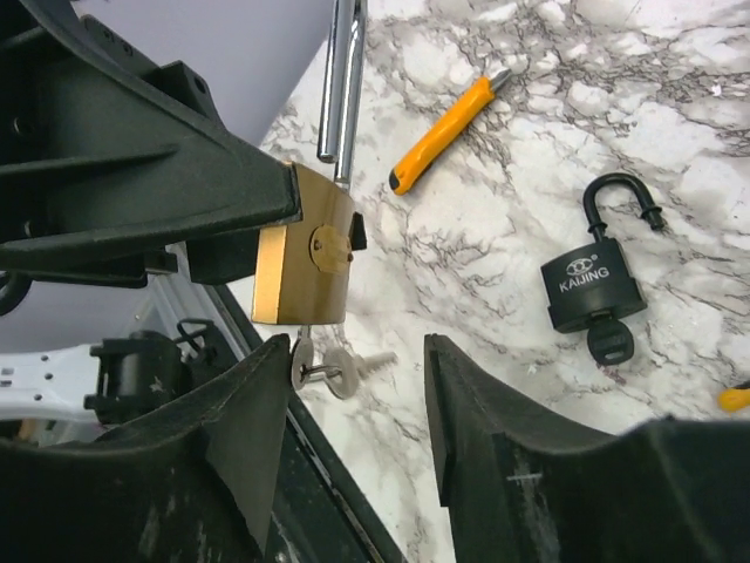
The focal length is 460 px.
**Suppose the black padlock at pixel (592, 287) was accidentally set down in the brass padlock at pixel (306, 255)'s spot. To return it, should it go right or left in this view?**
right

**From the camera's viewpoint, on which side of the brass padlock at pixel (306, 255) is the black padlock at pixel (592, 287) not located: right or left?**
left

